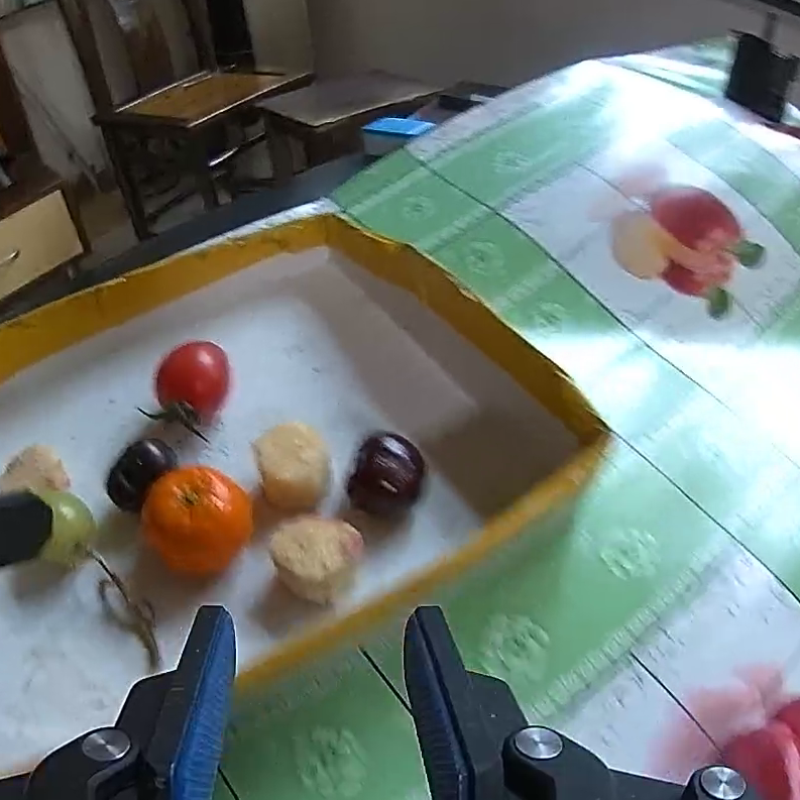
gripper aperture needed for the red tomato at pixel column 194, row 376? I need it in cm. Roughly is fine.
about 3 cm
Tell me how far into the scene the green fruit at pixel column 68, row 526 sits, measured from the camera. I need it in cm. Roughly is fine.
about 21 cm
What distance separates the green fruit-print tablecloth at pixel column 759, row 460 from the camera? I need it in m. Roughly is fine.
about 0.21 m
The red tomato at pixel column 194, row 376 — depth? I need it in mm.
about 233 mm
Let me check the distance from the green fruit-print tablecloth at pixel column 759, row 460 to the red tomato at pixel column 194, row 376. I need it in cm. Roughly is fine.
about 24 cm
